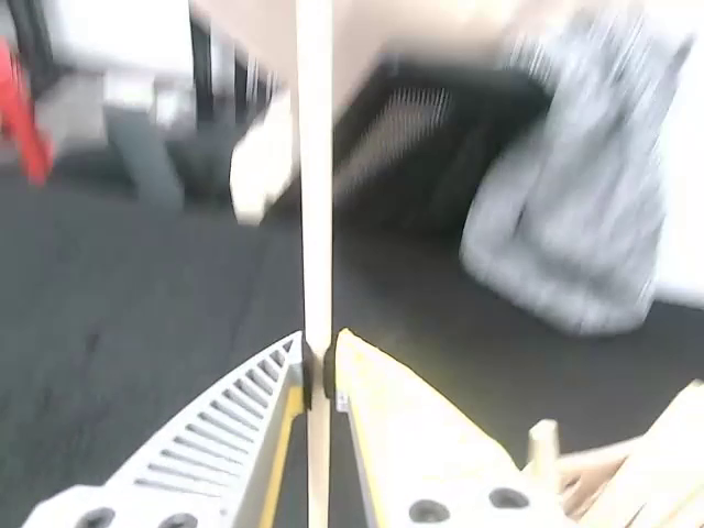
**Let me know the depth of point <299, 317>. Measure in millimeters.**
Approximately 419 millimeters.

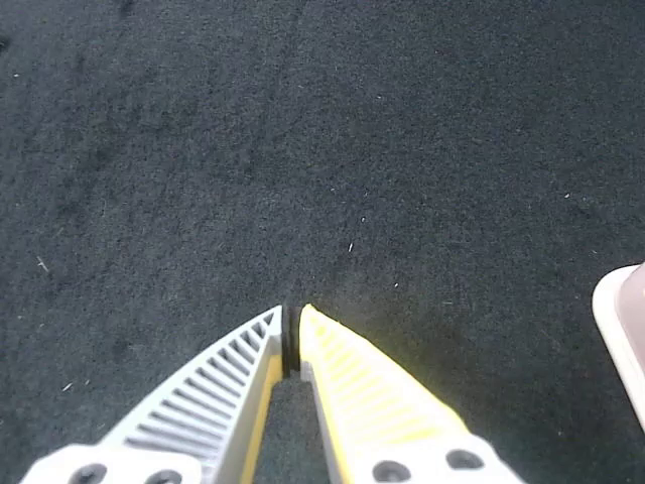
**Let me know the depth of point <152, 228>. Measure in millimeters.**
Approximately 193 millimeters.

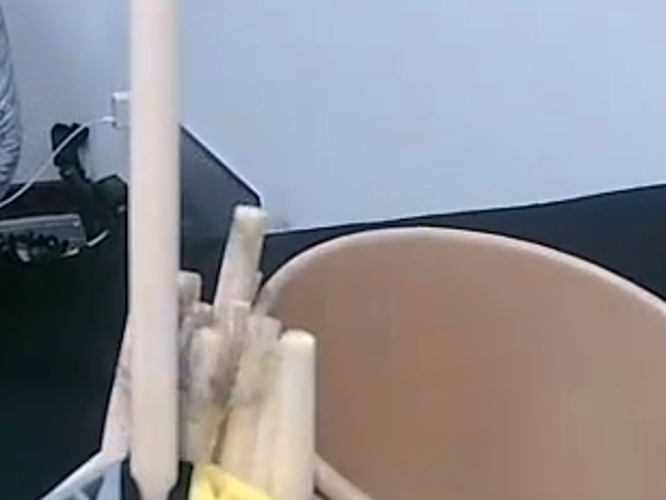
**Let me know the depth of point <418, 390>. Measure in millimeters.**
Approximately 191 millimeters.

